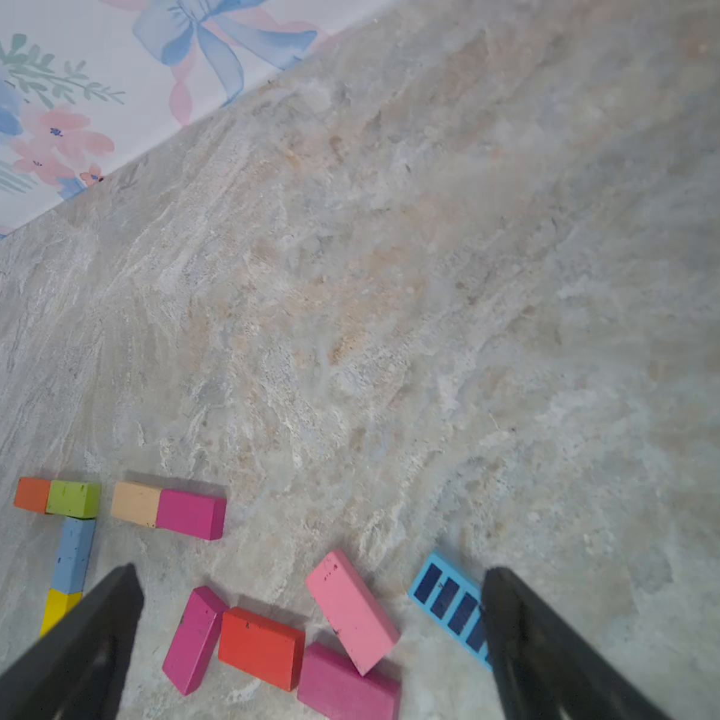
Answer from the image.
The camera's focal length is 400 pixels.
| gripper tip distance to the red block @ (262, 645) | 23 cm |
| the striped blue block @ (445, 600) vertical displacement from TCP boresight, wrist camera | Down by 13 cm |
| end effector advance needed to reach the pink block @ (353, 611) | 10 cm |
